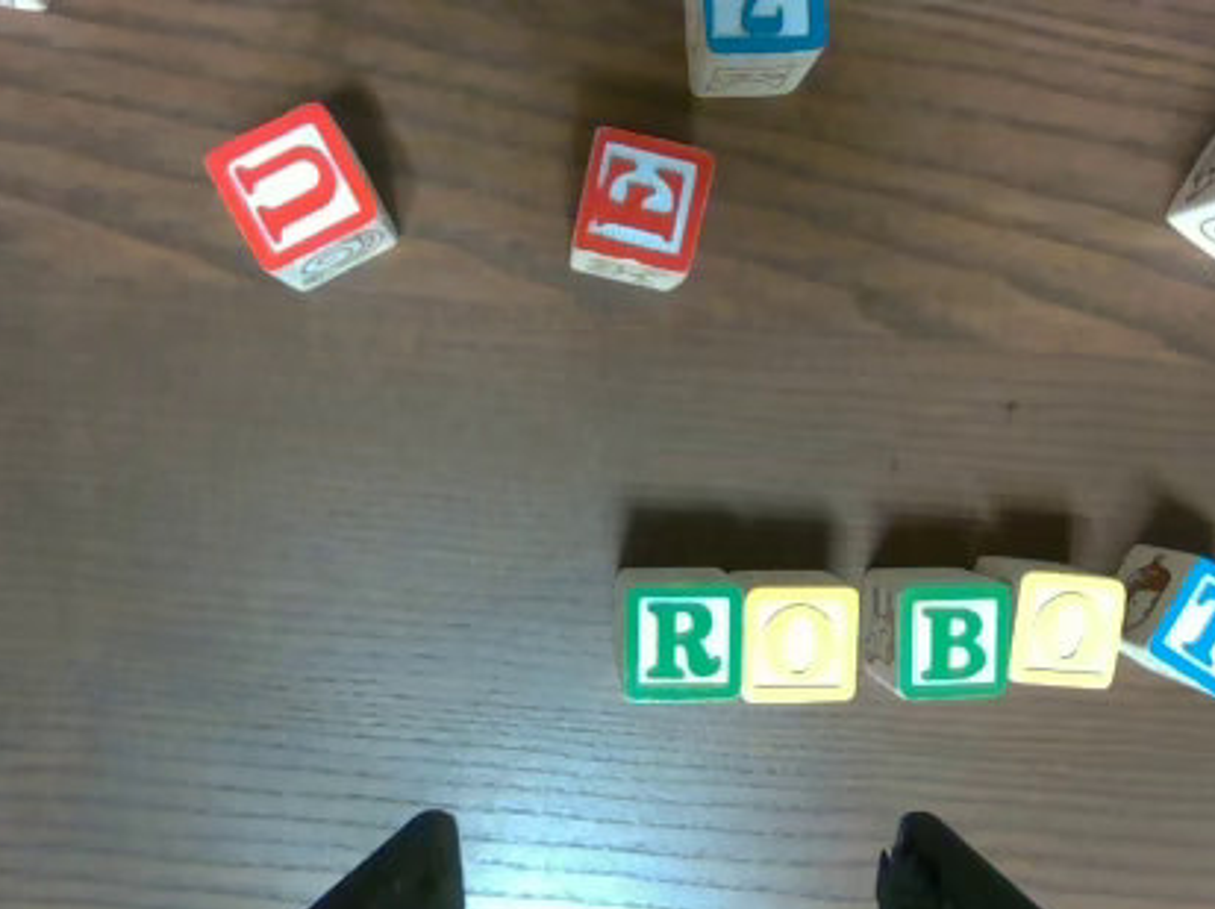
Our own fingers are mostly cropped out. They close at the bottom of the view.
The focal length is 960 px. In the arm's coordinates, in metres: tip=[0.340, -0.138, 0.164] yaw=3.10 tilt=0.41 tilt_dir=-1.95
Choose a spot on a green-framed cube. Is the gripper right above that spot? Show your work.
Green-framed cube: at (681, 604)
Spot straight below the gripper: (574, 606)
Gap right in the picture ~ 0.025 m
Gap up in the picture ~ 0.005 m
Picture right, in the arm's axes = (cos(yaw), sin(yaw)) = (cos(3.10), sin(3.10)) = (-0.999, 0.042)
Picture up, in the arm's axes = (-sin(yaw), cos(yaw)) = (-0.042, -0.999)
Move = gap right * picture right + gap up * picture up = 0.025 * (-0.999, 0.042) + 0.005 * (-0.042, -0.999) = (-0.025, -0.004) m
Goal = tip + move = (0.340, -0.138) + (-0.025, -0.004) = (0.315, -0.142) m
Length of the move = sqrt((-0.025)**2 + (-0.004)**2) = 0.025 m
Lined up (within 0.02 m)? 0.025 >= 0.02, so no
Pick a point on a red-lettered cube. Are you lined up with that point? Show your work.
Red-lettered cube: at (289, 175)
Spot straight below the gripper: (574, 606)
Gap right in the picture ~ -0.067 m
Gap up in the picture ~ 0.105 m
Picture right, in the arm's axes = (cos(yaw), sin(yaw)) = (cos(3.10), sin(3.10)) = (-0.999, 0.042)
Picture up, in the arm's axes = (-sin(yaw), cos(yaw)) = (-0.042, -0.999)
Move = gap right * picture right + gap up * picture up = -0.067 * (-0.999, 0.042) + 0.105 * (-0.042, -0.999) = (0.063, -0.108) m
Goal = tip + move = (0.340, -0.138) + (0.063, -0.108) = (0.403, -0.246) m
Length of the move = sqrt(0.063**2 + (-0.108)**2) = 0.125 m
Lined up (within 0.02 m)? 0.125 >= 0.02, so no
